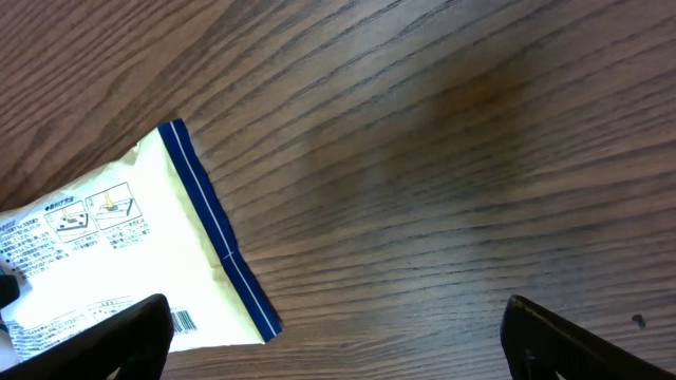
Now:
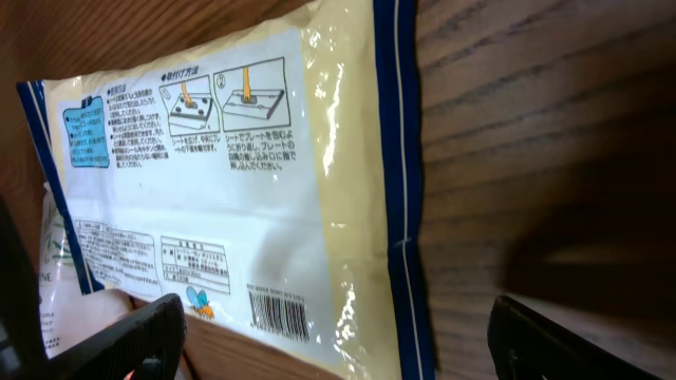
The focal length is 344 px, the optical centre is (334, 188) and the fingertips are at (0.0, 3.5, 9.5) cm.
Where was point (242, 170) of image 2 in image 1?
[121, 248]
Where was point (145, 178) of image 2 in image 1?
[54, 275]
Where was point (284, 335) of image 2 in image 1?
[183, 333]
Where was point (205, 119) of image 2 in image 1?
[85, 226]
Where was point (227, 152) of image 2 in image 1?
[108, 241]
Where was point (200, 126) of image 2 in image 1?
[83, 231]
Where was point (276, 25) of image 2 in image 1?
[117, 165]
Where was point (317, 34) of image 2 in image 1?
[141, 165]
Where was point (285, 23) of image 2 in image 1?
[122, 163]
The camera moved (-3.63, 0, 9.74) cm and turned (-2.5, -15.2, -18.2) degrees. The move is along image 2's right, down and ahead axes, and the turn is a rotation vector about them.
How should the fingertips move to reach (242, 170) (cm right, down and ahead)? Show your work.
In image 1: (121, 248)
Lens distortion: small, but the parallax is too slight for a reliable depth
Estimated depth ≈ 11.4 cm
Right of the camera = (x - centre x) · depth / focal length = (242 - 334) · 11.4 / 344 = -3.0 cm
Down from the camera = (y - centre y) · depth / focal length = (170 - 188) · 11.4 / 344 = -0.6 cm
From the fingertips = (right, down, depth) - fingertips = (-3.0, -0.6, 11.4) - (0.0, 3.5, 9.5) = (-3.0, -4.1, 1.9) cm
Between the fingers? no
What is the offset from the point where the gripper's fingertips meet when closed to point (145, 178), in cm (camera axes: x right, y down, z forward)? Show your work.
In image 1: (54, 275)
Lens distortion: small, but the parallax is too slight for a reliable depth
Estimated depth ≈ 14.7 cm
Right of the camera = (x - centre x) · depth / focal length = (145 - 334) · 14.7 / 344 = -8.1 cm
Down from the camera = (y - centre y) · depth / focal length = (178 - 188) · 14.7 / 344 = -0.4 cm
From the fingertips = (right, down, depth) - fingertips = (-8.1, -0.4, 14.7) - (0.0, 3.5, 9.5) = (-8.1, -3.9, 5.2) cm
Between the fingers? no
